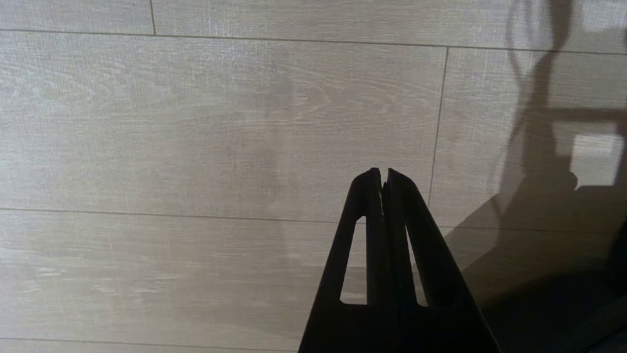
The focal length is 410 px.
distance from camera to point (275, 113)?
Somewhere near 0.435 metres.
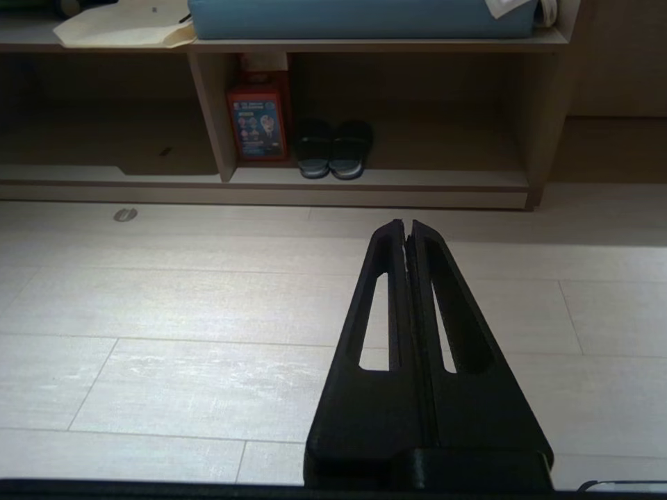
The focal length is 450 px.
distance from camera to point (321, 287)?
Somewhere near 1.026 metres.
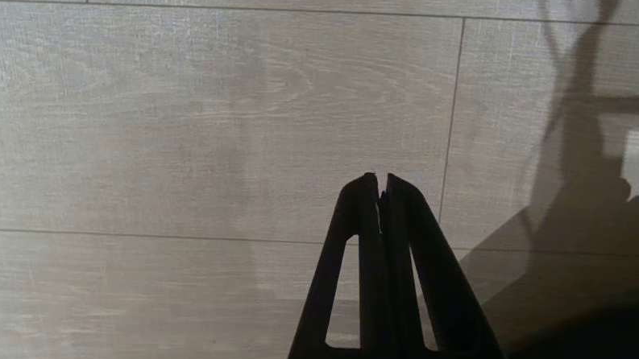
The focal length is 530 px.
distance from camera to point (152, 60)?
Somewhere near 0.426 metres.
